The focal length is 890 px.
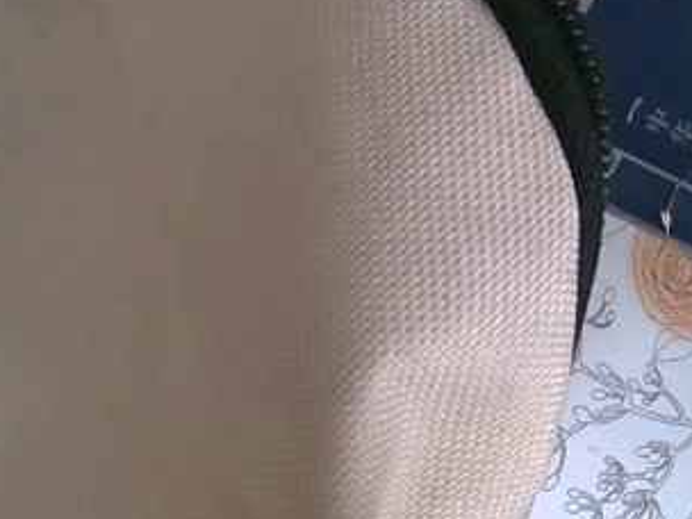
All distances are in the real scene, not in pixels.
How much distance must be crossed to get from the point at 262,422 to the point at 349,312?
18 millimetres

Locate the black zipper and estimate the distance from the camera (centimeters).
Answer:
[542,14], 9.1 centimeters

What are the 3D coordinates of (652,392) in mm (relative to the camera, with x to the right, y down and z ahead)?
(83, 36, 241)

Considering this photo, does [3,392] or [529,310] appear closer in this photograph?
[529,310]

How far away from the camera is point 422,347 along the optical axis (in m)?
0.09

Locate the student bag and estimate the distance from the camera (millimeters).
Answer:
(42, 338), 144 millimeters

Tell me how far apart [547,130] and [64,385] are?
0.291 ft

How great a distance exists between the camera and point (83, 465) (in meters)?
0.14

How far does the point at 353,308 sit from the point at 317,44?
0.03 m

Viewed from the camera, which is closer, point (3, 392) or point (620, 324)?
point (3, 392)

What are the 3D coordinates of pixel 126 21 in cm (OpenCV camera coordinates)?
(-3.4, -3.6, 13.7)

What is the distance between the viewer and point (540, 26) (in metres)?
0.09

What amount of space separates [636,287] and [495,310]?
166 millimetres

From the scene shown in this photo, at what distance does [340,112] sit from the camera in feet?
0.31

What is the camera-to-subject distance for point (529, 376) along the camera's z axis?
0.09m

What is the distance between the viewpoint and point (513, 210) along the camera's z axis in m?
0.09

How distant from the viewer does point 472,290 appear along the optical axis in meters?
0.09

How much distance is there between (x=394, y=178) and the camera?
0.296 feet

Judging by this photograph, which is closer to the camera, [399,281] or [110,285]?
[399,281]
